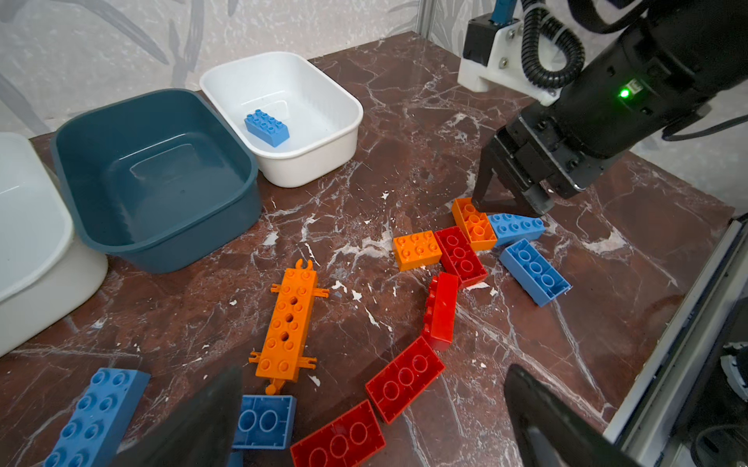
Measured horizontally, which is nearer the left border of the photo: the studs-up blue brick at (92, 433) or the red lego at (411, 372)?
the studs-up blue brick

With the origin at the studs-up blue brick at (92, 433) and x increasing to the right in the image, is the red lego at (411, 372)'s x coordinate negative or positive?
positive

